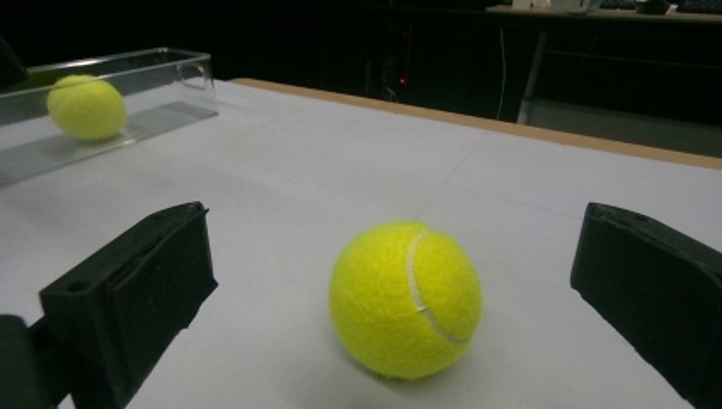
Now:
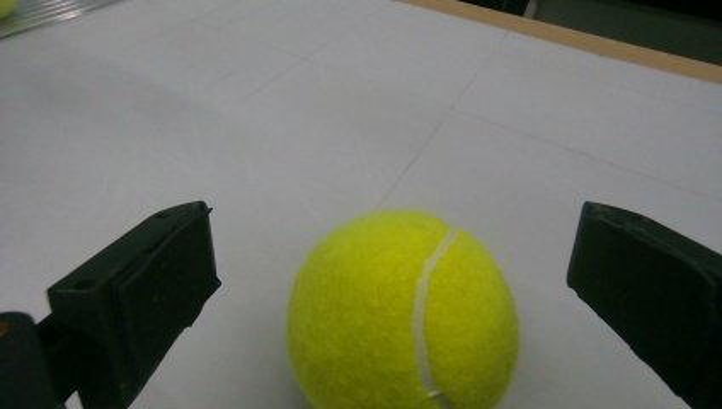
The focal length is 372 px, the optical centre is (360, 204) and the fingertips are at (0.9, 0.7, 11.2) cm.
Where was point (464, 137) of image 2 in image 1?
[454, 202]
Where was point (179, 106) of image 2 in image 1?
[238, 187]
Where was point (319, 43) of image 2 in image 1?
[340, 144]
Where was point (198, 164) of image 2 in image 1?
[253, 223]
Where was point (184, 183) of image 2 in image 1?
[243, 235]
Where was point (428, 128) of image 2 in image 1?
[426, 197]
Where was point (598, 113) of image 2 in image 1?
[562, 183]
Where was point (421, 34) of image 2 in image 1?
[419, 136]
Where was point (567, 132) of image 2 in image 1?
[536, 196]
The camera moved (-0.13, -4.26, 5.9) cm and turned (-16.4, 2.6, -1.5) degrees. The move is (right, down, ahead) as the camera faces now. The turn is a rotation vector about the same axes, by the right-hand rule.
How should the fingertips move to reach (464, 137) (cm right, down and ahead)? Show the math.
Match in image 1: (454, 202)
Lens distortion: small
With the camera's turn undone = (454, 202) rotated by (16.4, -2.6, 1.5) degrees = (441, 95)
Parallax in y = 95 − 137 = -42 px
Pixels from centre = 95 − 204 = -109 px
Depth = (focal length × move down − pixels from centre × move ahead) ÷ parallax = (372 × (-4.26) − (-109) × 5.9) ÷ (-42) = (-1584.72 − (-643.1)) ÷ (-42) = -941.62 ÷ (-42) = 22.4 cm
Right of the camera = (x − centre x) × depth ÷ focal length = (464 − 360) × 22.4 ÷ 372 = 6.3 cm
Down from the camera = (y − centre y) × depth ÷ focal length = (137 − 204) × 22.4 ÷ 372 = -4.0 cm
Offset = (right, down, depth) − fingertips = (6.3, -4.0, 22.4) − (0.9, 0.7, 11.2) = (5.4, -4.7, 11.2) cm
Between the fingers? no
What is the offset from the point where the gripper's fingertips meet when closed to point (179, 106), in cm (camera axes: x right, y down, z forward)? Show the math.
Match in image 1: (238, 187)
Lens distortion: small
With the camera's turn undone = (238, 187) rotated by (16.4, -2.6, 1.5) degrees = (213, 71)
Parallax in y = 71 − 106 = -35 px
Pixels from centre = 71 − 204 = -133 px
Depth = (focal length × move down − pixels from centre × move ahead) ÷ parallax = (372 × (-4.26) − (-133) × 5.9) ÷ (-35) = (-1584.72 − (-784.7)) ÷ (-35) = -800.02 ÷ (-35) = 22.9 cm
Right of the camera = (x − centre x) × depth ÷ focal length = (179 − 360) × 22.9 ÷ 372 = -11.1 cm
Down from the camera = (y − centre y) × depth ÷ focal length = (106 − 204) × 22.9 ÷ 372 = -6.0 cm
Offset = (right, down, depth) − fingertips = (-11.1, -6.0, 22.9) − (0.9, 0.7, 11.2) = (-12.0, -6.7, 11.7) cm
Between the fingers? no
